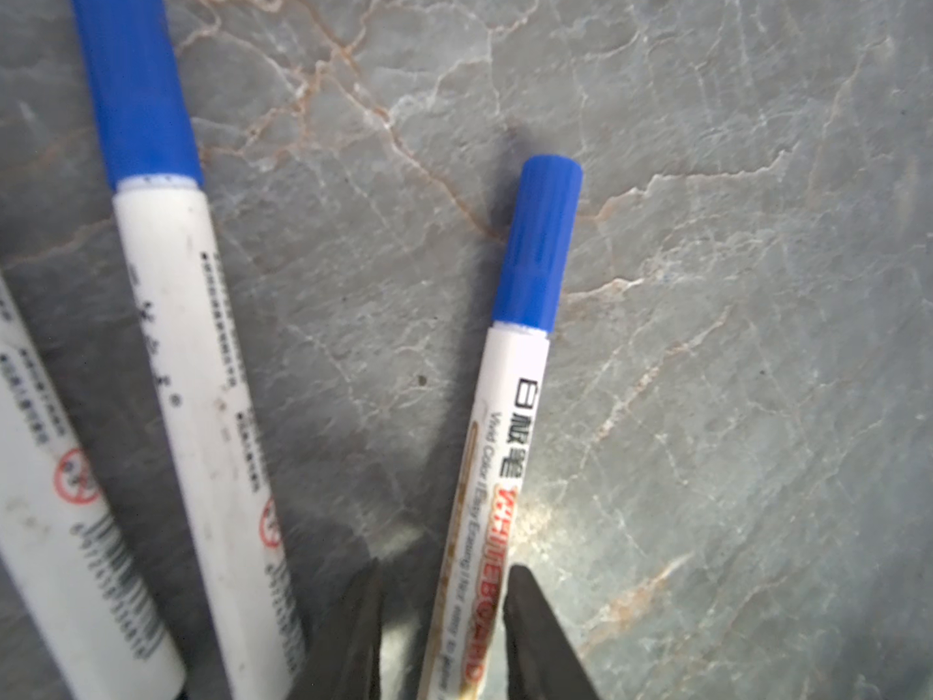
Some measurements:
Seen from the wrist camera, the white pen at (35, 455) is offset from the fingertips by 0.060 metres left.
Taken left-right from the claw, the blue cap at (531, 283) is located 0.022 metres right.
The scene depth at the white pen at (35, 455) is 0.067 metres.
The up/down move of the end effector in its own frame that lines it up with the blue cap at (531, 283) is 0.057 metres up.
